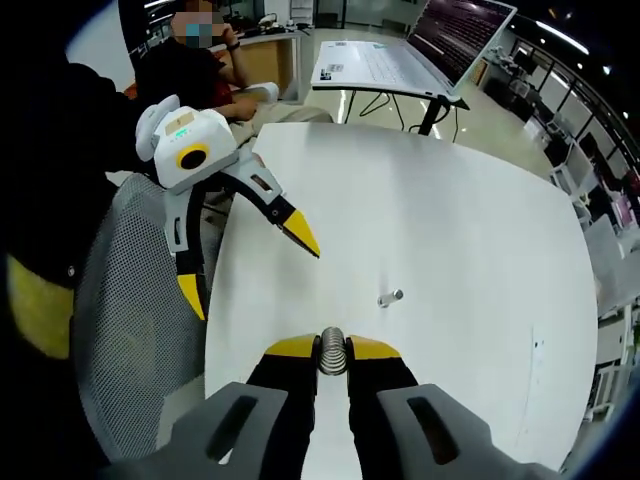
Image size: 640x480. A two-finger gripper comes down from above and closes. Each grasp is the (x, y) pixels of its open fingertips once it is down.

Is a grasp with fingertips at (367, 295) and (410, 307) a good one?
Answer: Yes

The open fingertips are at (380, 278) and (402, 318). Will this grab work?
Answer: Yes

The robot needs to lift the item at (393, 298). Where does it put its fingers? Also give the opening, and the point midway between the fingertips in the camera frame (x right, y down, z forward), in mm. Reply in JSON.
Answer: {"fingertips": [[377, 310], [401, 288]], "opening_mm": 41, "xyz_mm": [74, 67, 242]}

